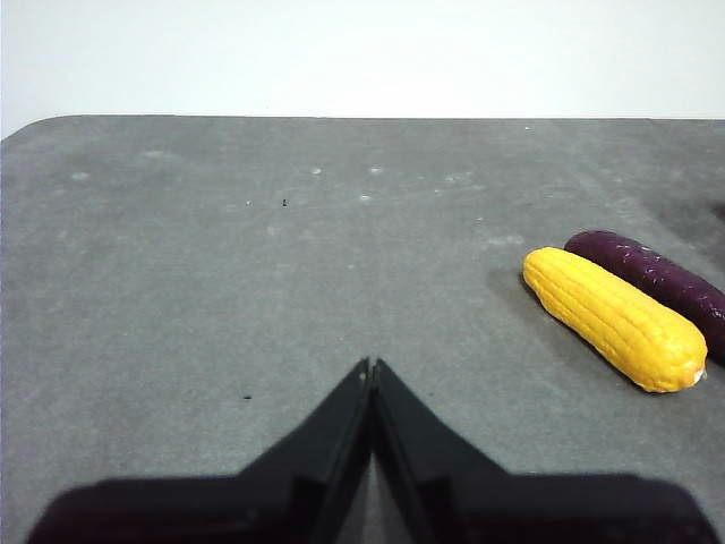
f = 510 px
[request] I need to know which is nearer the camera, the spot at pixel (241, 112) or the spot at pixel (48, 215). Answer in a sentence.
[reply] Measured from the camera, the closer of the spot at pixel (241, 112) and the spot at pixel (48, 215) is the spot at pixel (48, 215).
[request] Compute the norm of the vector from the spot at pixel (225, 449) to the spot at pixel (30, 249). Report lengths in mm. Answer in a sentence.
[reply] The vector from the spot at pixel (225, 449) to the spot at pixel (30, 249) has a length of 262 mm.
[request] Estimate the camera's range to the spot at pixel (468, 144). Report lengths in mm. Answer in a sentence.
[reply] Looking through the camera, the spot at pixel (468, 144) is about 629 mm away.
